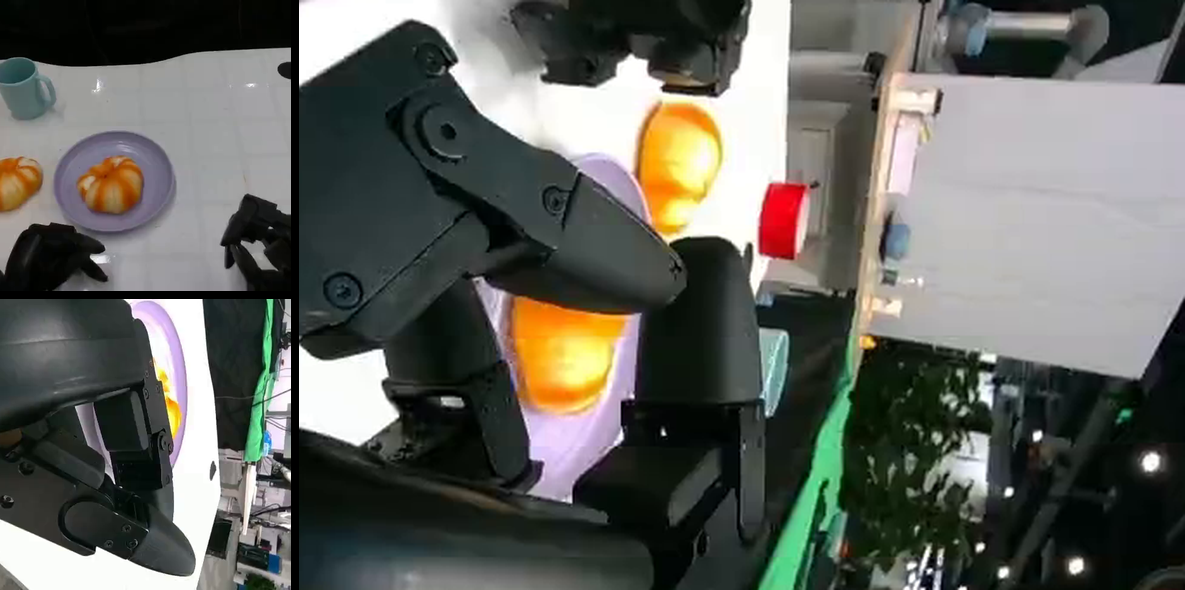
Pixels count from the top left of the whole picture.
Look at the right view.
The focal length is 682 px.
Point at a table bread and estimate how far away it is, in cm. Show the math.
Pixel: (680, 148)
Edges: (637, 168), (719, 173)
Apparent size = √((719 - 637)² + (173 - 168)²) = 82 px
Physical size ≈ 6.0 cm
Depth = focal length · physical size / apparent size = 682 · 6.0 / 82 = 49.9 cm
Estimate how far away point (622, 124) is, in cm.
43.6
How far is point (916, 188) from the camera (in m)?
2.350
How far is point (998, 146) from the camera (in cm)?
218.4
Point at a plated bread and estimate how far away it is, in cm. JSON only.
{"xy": [564, 346], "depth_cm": 35.2}
